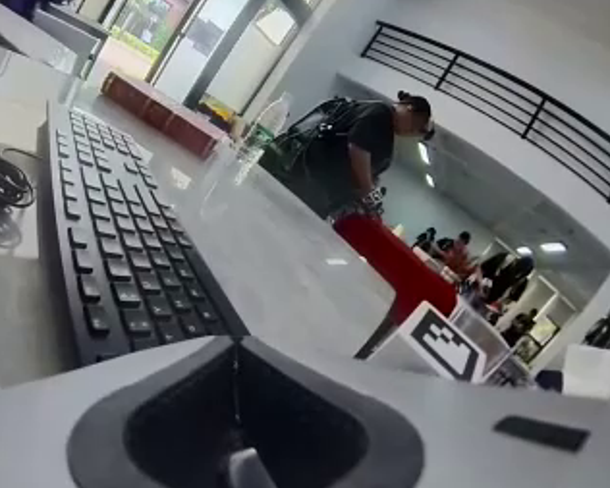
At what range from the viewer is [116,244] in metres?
0.166

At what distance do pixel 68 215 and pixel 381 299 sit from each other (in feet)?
1.783

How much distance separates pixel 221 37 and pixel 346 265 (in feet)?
12.849

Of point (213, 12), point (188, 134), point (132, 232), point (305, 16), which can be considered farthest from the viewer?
point (305, 16)

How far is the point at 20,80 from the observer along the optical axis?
0.247m

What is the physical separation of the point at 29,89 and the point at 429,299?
65.81 inches

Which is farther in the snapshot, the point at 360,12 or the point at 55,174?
the point at 360,12

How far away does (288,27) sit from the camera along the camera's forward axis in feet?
12.386

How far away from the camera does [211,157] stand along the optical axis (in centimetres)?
60.8

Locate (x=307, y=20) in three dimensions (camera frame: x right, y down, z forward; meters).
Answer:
(0.212, -3.458, 3.805)

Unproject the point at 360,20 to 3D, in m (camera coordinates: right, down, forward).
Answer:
(1.143, -3.754, 4.214)

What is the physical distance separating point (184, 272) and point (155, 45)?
3.777 meters

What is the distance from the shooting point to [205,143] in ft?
1.745

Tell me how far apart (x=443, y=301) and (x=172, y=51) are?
12.121 feet

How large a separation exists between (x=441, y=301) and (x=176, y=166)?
4.673 feet

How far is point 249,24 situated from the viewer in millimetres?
3285

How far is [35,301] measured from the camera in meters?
0.114

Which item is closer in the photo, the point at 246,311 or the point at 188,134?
the point at 246,311

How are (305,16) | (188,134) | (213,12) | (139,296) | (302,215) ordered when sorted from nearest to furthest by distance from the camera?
(139,296)
(188,134)
(302,215)
(213,12)
(305,16)

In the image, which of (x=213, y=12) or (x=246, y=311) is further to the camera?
(x=213, y=12)

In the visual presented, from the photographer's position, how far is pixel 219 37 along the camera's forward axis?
313.3 centimetres

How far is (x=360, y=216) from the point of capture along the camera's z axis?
5.668 ft

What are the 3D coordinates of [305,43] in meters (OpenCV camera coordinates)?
(0.145, -3.013, 3.835)
